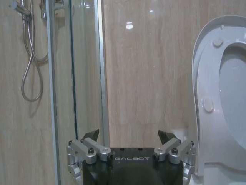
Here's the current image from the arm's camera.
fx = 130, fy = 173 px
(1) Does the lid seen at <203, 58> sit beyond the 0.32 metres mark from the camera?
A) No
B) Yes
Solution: B) Yes
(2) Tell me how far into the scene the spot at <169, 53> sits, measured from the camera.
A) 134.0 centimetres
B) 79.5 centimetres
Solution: B) 79.5 centimetres
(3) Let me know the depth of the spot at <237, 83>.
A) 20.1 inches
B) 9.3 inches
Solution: A) 20.1 inches
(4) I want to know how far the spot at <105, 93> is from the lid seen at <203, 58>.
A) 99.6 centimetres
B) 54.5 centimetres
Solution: B) 54.5 centimetres
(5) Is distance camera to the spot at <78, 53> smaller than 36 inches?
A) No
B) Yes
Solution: B) Yes
